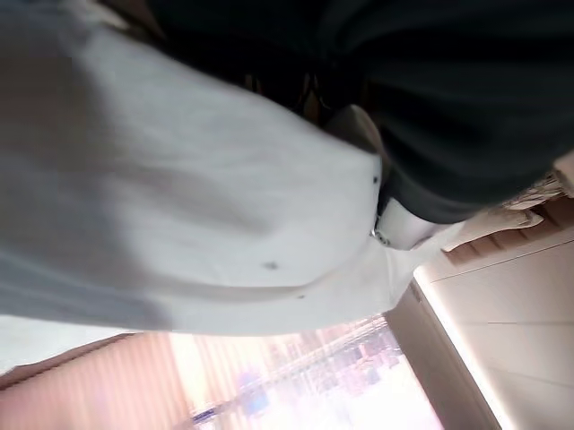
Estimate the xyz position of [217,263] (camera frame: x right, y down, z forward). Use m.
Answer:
(-0.033, 0.014, 0.122)

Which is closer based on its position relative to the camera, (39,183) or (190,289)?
(39,183)

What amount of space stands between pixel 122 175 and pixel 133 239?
26 mm

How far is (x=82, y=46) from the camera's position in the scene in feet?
0.250

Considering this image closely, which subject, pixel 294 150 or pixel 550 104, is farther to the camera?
pixel 294 150

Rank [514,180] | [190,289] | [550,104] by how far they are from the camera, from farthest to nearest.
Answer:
[190,289], [514,180], [550,104]

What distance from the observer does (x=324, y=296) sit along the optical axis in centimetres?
15.4

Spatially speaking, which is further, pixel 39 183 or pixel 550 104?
pixel 39 183

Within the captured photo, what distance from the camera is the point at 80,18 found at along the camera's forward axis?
73mm

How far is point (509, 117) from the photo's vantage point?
0.209 feet

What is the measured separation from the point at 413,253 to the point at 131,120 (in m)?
0.139

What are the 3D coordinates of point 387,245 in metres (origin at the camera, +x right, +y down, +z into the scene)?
(0.048, 0.007, 0.143)

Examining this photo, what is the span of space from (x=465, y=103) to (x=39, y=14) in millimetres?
112

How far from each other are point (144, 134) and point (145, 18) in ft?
0.104

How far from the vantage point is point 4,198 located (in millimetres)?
90

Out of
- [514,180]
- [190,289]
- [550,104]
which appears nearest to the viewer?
[550,104]

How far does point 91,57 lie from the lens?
0.255 feet

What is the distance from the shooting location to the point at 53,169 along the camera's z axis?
0.092 meters

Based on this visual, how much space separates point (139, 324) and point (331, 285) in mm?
97

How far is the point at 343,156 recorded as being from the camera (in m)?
0.102

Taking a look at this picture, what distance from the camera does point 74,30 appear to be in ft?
0.244

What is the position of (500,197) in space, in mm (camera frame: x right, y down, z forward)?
(67, -11, 91)
